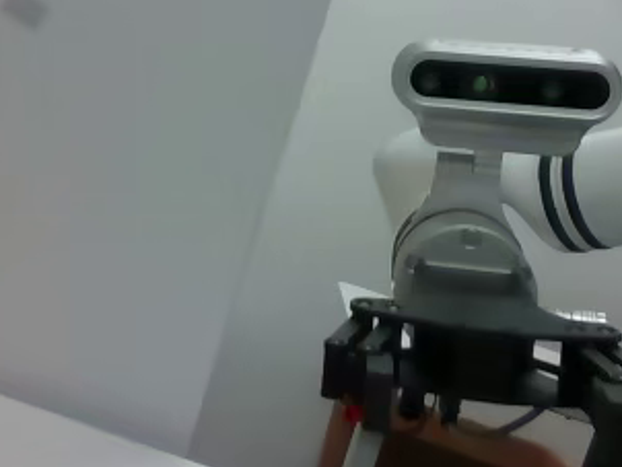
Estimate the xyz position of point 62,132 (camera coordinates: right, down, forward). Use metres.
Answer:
(-0.175, -0.071, 0.871)

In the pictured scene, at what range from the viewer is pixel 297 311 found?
274.2 cm

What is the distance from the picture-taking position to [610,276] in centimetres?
274.4

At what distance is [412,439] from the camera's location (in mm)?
2392

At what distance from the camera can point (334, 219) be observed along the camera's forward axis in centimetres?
272.2

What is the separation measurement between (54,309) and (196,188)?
5.24 inches

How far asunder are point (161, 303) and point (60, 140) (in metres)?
0.136

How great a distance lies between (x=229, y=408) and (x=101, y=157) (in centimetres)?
194.8

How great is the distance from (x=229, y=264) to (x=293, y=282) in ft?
6.086

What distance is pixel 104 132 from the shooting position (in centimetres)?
87.2

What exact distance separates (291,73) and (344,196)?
72.65 inches

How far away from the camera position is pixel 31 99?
86.8 centimetres

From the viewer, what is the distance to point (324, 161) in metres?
2.711

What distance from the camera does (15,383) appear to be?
34.89 inches

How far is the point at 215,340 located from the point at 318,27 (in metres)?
0.232

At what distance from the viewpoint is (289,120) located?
87.2 cm

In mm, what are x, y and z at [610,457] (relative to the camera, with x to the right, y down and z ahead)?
(279, 210, 1243)

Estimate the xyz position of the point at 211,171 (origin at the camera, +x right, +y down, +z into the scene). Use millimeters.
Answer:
(-70, -43, 878)
